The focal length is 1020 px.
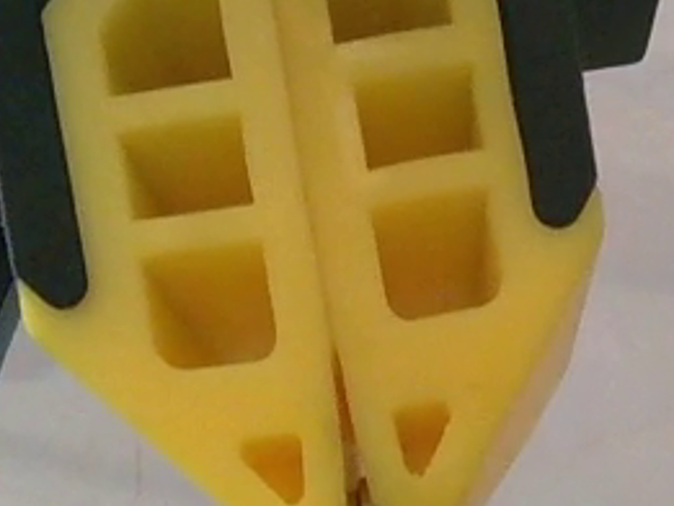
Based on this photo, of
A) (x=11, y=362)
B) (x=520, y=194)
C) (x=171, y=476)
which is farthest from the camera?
(x=11, y=362)

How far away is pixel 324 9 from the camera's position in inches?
3.44

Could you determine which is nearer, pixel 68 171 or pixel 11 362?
pixel 68 171

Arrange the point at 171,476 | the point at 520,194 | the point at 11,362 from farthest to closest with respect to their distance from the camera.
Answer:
the point at 11,362
the point at 171,476
the point at 520,194

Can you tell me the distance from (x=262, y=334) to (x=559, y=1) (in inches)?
1.57

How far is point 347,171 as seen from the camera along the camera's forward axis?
0.283ft

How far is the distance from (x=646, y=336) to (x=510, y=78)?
24.4 cm

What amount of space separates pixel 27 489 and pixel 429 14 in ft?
0.820

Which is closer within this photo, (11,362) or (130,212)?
(130,212)

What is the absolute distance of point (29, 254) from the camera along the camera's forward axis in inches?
3.45

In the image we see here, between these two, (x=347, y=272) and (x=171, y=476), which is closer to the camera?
(x=347, y=272)

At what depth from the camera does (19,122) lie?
0.291 feet

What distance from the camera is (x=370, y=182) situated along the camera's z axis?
8.6 centimetres

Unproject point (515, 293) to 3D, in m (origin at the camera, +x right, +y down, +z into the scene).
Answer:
(0.015, 0.003, 0.085)

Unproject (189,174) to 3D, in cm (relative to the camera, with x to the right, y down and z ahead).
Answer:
(-1.3, -0.7, 9.1)

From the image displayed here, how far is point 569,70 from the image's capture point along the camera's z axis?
0.284ft

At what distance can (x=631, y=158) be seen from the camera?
39.7 centimetres

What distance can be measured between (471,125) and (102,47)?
32 millimetres

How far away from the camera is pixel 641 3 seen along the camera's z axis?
139mm

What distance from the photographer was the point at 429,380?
0.085 metres

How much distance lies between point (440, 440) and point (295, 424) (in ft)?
0.040

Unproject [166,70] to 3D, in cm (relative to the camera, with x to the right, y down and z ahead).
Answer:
(-1.5, -1.6, 9.6)

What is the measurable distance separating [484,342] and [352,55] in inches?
1.04
